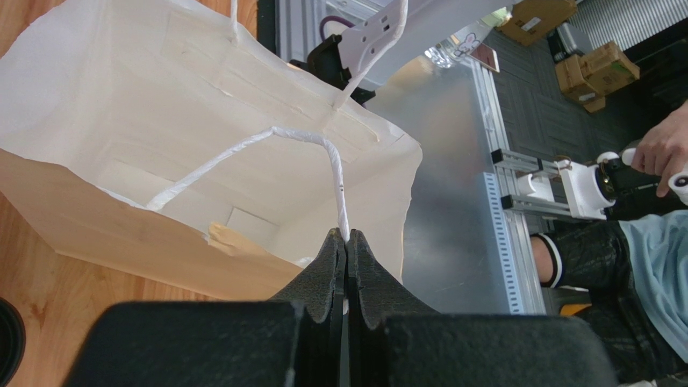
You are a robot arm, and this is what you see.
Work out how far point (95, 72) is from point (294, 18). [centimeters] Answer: roughly 44.2 centimeters
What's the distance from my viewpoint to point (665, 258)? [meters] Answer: roughly 0.819 meters
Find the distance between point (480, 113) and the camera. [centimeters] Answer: roughly 82.0 centimeters
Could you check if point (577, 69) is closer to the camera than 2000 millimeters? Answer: no
